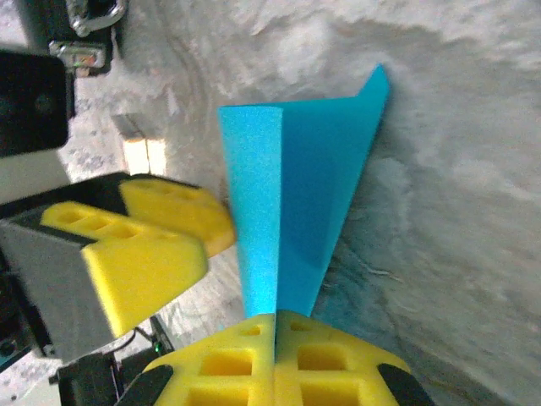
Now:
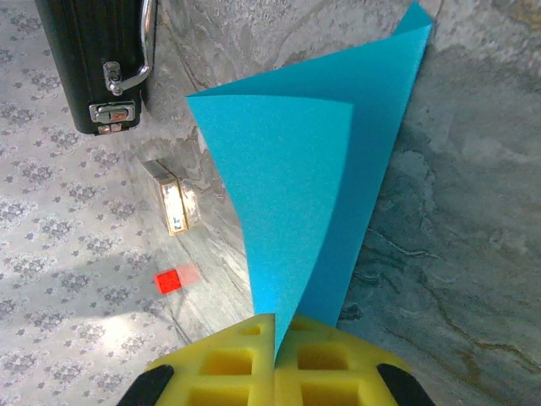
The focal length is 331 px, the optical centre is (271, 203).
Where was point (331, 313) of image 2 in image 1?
hidden
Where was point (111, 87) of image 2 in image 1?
[75, 25]
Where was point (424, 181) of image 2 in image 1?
[402, 196]
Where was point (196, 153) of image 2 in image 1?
[165, 115]
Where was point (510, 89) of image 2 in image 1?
[525, 106]
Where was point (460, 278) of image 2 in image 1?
[423, 310]
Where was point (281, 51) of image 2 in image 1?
[263, 12]
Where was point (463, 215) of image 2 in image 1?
[439, 243]
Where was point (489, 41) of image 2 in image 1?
[510, 40]
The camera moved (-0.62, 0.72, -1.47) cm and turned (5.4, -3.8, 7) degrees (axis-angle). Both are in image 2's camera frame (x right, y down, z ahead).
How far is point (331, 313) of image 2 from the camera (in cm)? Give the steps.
In image 1: hidden, so can't triangulate
Depth ≈ 12.3 cm
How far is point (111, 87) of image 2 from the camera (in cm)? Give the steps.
In image 1: (75, 25)
Lens distortion: small
With the camera's turn undone = (75, 25) rotated by (-5.4, 3.8, -7) degrees = (94, 90)
Shift in x = 94 − 111 = -17 px
Pixels from centre = 94 − 271 = -177 px
Depth = (focal length × move right − pixels from centre × move ahead) / shift = (331 × (-0.62) − (-177) × (-1.47)) / (-17) = (-205.22 − 260.19) / (-17) = -465.41 / (-17) = 27.4 cm
